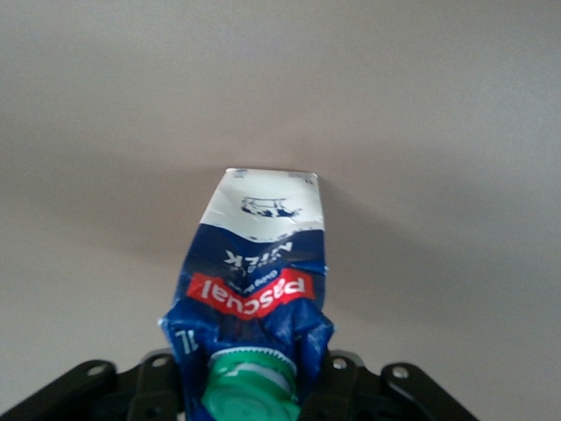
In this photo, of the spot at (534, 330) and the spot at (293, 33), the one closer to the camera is the spot at (293, 33).
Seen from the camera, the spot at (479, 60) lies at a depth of 24 centimetres.
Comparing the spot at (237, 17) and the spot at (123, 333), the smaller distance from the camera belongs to the spot at (237, 17).
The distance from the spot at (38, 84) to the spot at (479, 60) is 33 centimetres.
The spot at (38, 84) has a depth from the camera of 26 centimetres.
